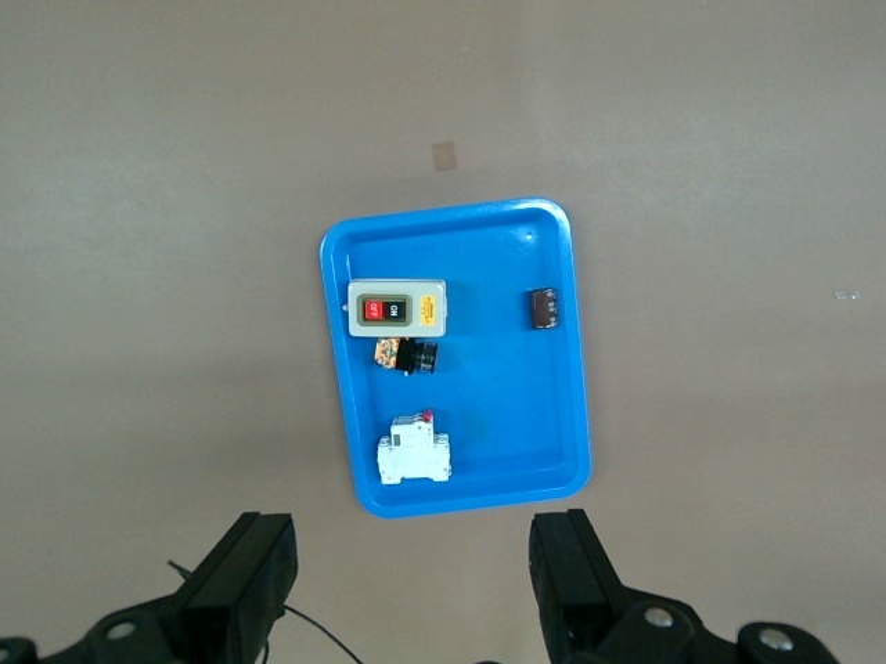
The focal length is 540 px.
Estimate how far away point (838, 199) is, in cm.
58.3
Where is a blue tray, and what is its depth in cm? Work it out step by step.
Location: (505, 386)
Edges: (440, 210), (477, 506)
Size in pixels = sqrt((477 - 440)^2 + (506 - 210)^2) = 298 px
Actual size ≈ 32.8 cm
Distance = focal length * actual size / size in pixels = 540 * 32.8 / 298 = 59.4 cm
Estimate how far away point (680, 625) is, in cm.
12.5
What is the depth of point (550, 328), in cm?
60.0
